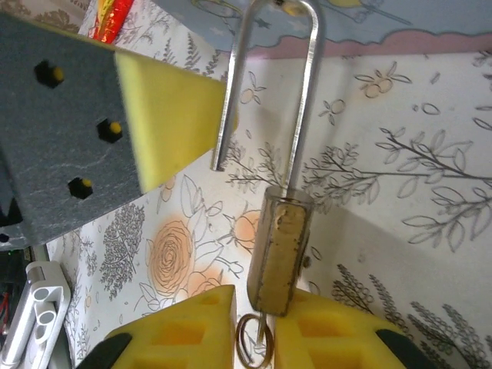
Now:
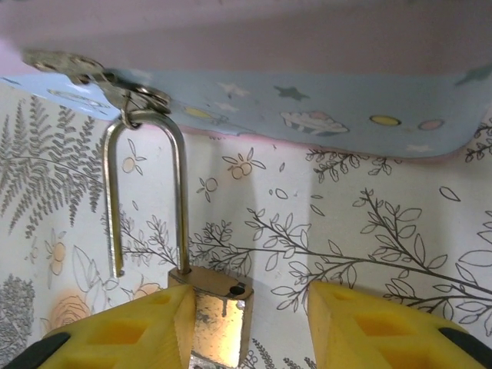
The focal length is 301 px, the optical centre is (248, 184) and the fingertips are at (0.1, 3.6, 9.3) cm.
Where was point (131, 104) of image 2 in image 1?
out of view
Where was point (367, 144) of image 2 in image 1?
out of view
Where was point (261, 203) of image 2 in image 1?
[401, 121]
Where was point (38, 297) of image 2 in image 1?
[147, 221]
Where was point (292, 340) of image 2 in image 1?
[425, 280]
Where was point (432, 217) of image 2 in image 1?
out of view
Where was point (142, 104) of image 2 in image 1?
out of view
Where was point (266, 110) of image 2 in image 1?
out of view
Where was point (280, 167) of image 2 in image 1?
[433, 79]
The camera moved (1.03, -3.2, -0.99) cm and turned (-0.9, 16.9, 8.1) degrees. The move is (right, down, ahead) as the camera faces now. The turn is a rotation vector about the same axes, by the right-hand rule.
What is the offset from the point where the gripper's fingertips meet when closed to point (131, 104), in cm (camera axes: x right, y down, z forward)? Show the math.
Match in image 1: out of view, so can't triangulate
Depth: about 8.4 cm
Right of the camera = (x - centre x) * depth / focal length = (131 - 248) * 8.4 / 301 = -3.3 cm
Down from the camera = (y - centre y) * depth / focal length = (104 - 184) * 8.4 / 301 = -2.2 cm
Offset = (right, down, depth) - fingertips = (-3.3, -2.2, 8.4) - (0.1, 3.6, 9.3) = (-3.4, -5.8, -0.9) cm
If I closed now, would that point be between the fingertips? no
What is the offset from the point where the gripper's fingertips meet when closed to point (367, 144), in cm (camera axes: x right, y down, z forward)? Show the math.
Match in image 1: out of view, so can't triangulate
Depth: about 8.2 cm
Right of the camera = (x - centre x) * depth / focal length = (367 - 248) * 8.2 / 301 = 3.2 cm
Down from the camera = (y - centre y) * depth / focal length = (144 - 184) * 8.2 / 301 = -1.1 cm
Offset = (right, down, depth) - fingertips = (3.2, -1.1, 8.2) - (0.1, 3.6, 9.3) = (3.1, -4.7, -1.1) cm
If I closed now, would that point be between the fingertips? no
